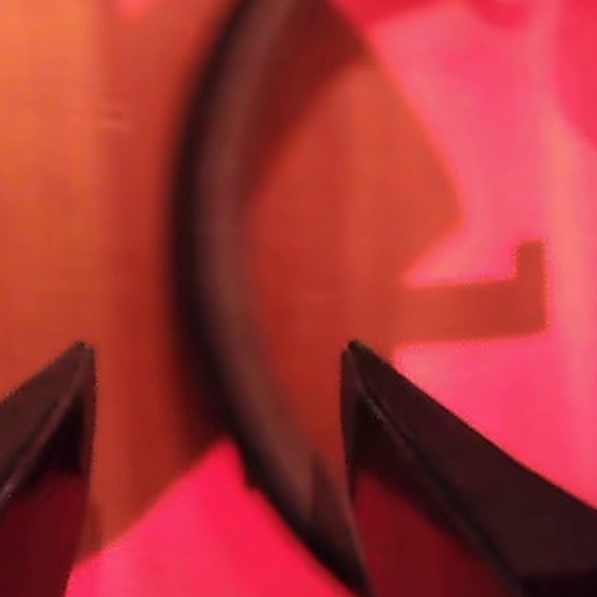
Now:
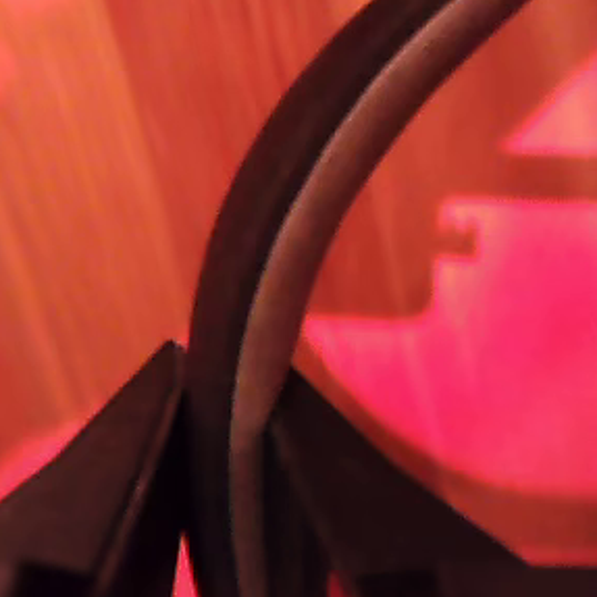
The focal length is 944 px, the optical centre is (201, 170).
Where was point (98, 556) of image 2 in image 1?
on the gripper
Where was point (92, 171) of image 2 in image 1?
[27, 144]
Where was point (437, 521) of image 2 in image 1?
on the gripper
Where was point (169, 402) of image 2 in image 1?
on the gripper
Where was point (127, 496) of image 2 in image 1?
on the gripper
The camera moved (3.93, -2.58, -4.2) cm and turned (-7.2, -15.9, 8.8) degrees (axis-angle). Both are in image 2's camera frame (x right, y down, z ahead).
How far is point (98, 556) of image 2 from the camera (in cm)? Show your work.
Match in image 1: it moves with the camera, so can't triangulate
Estimated depth: about 7.8 cm
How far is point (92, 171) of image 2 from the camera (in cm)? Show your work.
Match in image 1: (27, 144)
Lens distortion: small
Corrected for the turn = (27, 144) rotated by (7.2, 15.9, -8.8) degrees = (279, 32)
Shift in x = 279 - 92 = 187 px
Pixels from centre = 279 - 201 = 78 px
Depth = (focal length * move right - pixels from centre * move ahead) / shift = (944 * 3.93 - 78 * (-4.2)) / 187 = (3709.92 - (-327.6)) / 187 = 4037.52 / 187 = 21.6 cm
